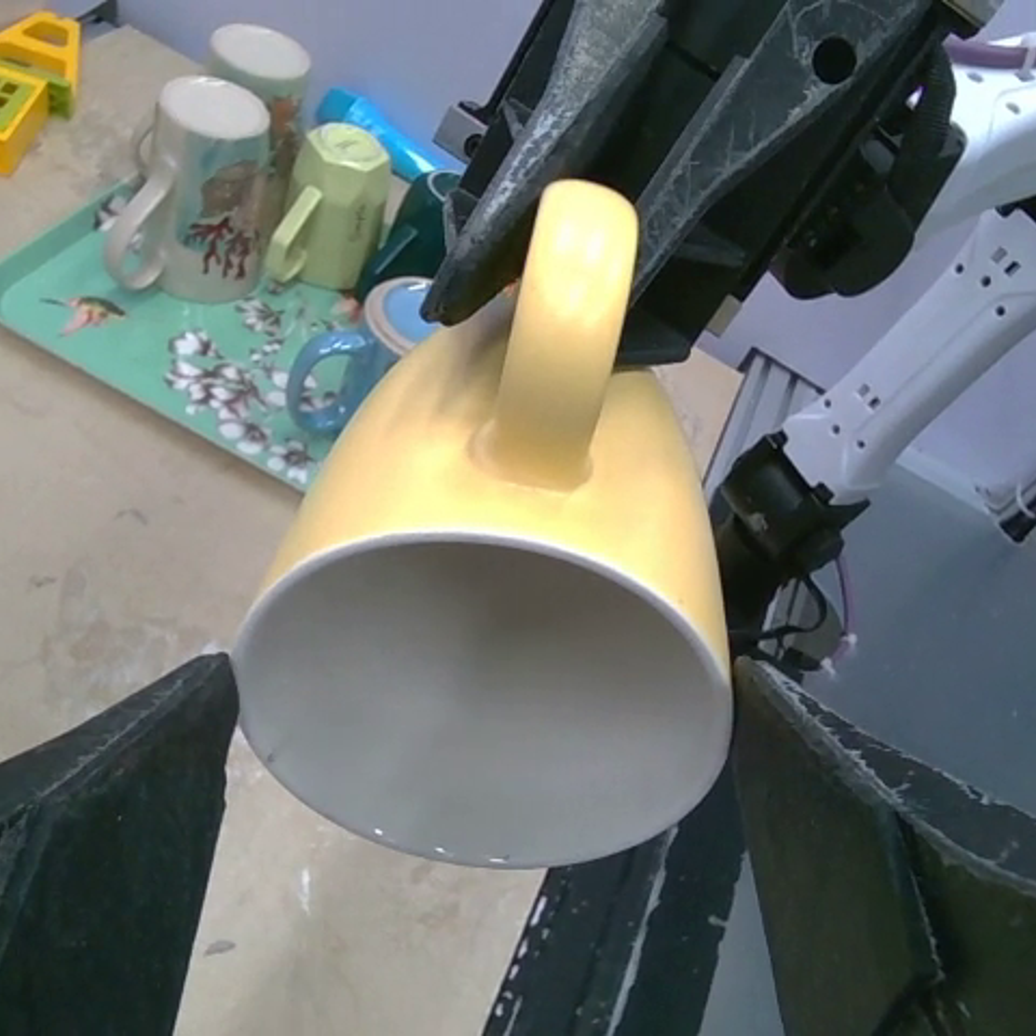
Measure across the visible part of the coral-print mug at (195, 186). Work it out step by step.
True span ≈ 15.6 cm
Endpoints: (175, 295), (216, 78)
Span in pixels = √((216 − 175)² + (295 − 78)²) = 221 px
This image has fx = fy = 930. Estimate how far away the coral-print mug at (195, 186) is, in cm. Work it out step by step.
Distance = focal length × true span ÷ span in pixels = 930 × 15.6 ÷ 221 = 65.6 cm
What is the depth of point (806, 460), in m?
0.610
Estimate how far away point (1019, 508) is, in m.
0.888
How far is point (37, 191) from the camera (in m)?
0.730
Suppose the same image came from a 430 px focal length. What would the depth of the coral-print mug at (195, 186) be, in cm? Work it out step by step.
Distance = focal length × true span ÷ span in pixels = 430 × 15.6 ÷ 221 = 30.4 cm
